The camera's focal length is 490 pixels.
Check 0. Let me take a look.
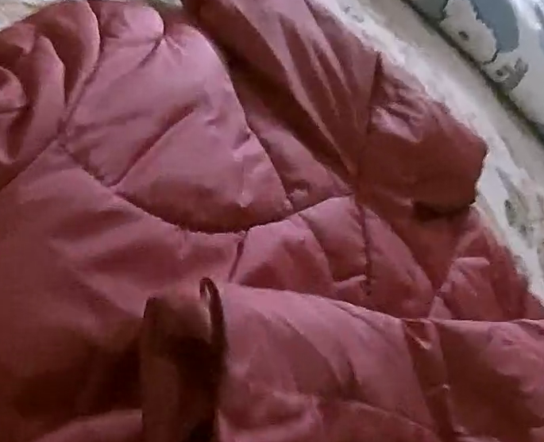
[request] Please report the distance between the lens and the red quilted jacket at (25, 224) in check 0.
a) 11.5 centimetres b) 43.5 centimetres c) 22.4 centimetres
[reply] a)
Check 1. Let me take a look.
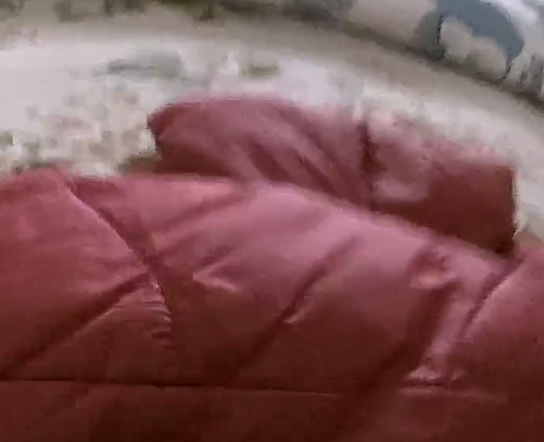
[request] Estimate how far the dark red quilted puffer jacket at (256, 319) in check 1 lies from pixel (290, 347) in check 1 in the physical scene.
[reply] 1.1 centimetres
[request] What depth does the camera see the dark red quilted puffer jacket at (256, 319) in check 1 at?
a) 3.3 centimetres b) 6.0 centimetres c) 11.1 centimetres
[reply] c)
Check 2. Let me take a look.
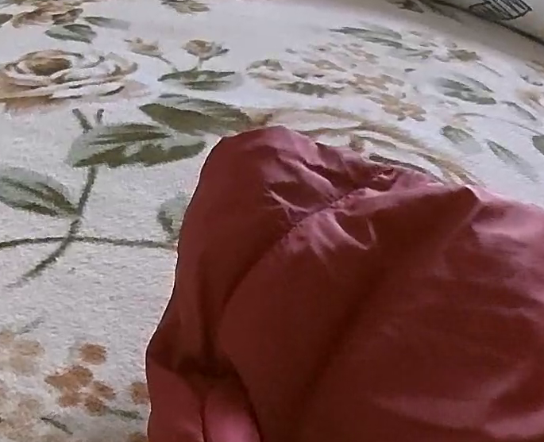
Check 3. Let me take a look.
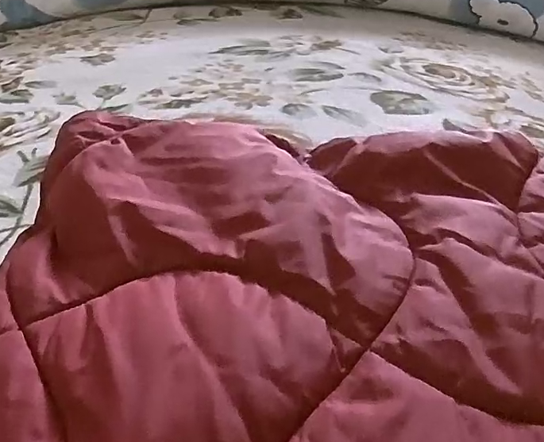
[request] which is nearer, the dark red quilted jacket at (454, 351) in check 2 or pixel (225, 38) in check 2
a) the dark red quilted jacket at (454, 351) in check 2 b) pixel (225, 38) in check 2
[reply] a)
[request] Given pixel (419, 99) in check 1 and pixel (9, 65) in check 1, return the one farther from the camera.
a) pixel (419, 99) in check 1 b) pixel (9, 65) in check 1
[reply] a)
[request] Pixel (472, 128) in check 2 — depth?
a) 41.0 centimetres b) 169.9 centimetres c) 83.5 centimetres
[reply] a)
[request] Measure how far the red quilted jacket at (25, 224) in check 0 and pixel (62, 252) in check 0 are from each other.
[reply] 1.3 centimetres
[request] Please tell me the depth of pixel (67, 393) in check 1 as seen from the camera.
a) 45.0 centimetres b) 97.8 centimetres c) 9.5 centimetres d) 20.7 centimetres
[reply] c)
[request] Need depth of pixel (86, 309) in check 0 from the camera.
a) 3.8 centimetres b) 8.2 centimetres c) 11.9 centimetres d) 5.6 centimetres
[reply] c)
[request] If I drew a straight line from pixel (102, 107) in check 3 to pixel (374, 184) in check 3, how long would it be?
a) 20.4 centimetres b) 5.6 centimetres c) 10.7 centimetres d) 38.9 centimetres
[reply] d)
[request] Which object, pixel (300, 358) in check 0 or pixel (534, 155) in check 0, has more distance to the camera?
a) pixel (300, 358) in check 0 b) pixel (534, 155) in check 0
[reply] b)
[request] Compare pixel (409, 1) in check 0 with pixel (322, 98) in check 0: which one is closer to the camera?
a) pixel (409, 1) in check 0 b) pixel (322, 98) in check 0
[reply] b)
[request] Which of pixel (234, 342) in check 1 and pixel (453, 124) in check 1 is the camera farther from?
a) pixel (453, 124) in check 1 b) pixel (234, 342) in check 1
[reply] a)
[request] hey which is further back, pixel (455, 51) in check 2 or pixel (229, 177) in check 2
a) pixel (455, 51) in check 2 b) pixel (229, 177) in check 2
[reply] a)
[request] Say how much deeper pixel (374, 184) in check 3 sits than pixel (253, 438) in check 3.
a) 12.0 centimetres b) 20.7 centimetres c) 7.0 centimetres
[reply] a)
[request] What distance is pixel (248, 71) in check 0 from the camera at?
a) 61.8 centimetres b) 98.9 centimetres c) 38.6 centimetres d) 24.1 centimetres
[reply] d)
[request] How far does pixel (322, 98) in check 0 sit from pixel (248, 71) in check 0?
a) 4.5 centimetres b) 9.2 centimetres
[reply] a)
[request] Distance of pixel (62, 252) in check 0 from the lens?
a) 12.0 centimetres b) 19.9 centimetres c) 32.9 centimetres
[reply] a)
